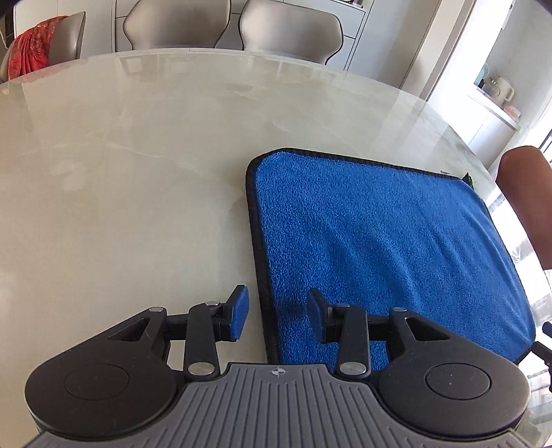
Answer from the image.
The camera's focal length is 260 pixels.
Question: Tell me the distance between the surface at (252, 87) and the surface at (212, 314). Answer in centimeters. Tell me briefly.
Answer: They're about 37.6 cm apart.

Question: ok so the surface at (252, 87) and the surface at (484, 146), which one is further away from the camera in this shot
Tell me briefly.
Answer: Looks like the surface at (484, 146).

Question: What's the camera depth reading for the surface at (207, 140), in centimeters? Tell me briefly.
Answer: Around 26.2 cm.

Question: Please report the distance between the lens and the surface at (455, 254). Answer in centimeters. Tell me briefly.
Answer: It's about 23.7 cm away.

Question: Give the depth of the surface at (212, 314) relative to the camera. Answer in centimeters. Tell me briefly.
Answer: 10.0 cm or so.

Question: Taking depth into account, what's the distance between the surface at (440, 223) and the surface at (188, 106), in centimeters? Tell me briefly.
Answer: Straight line: 35.1 cm.

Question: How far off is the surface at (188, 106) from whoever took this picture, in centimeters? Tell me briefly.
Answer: Roughly 29.7 cm.

